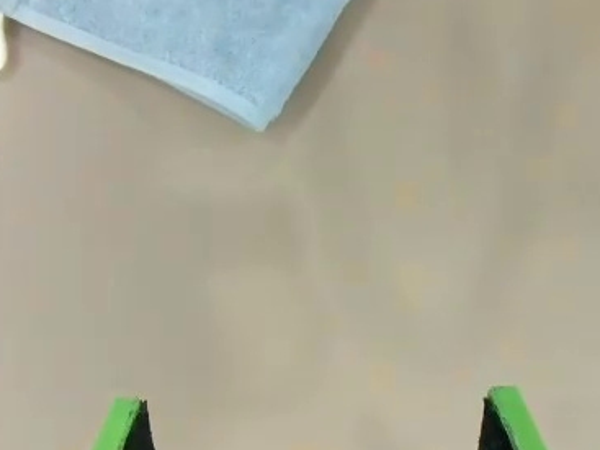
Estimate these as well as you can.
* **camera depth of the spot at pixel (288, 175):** 0.28 meters
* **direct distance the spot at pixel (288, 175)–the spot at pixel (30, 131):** 0.13 meters
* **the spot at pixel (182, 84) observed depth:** 0.27 meters
